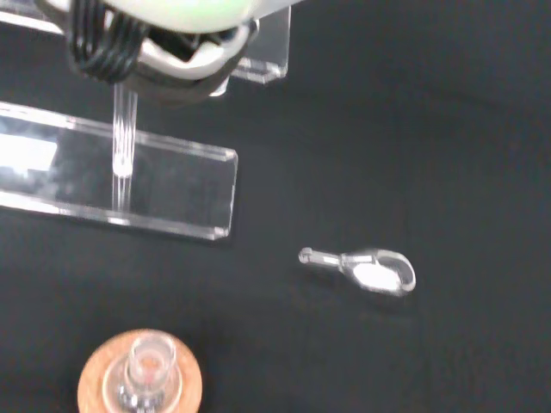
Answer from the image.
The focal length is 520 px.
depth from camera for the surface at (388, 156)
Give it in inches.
~22.3 inches

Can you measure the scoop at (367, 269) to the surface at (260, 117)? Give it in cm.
~19.5 centimeters

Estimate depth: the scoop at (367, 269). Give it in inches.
~18.3 inches

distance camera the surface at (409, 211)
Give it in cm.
~53.1 centimeters

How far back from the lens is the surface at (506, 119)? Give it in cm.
~65.6 centimeters

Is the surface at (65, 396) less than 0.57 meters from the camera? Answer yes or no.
Yes

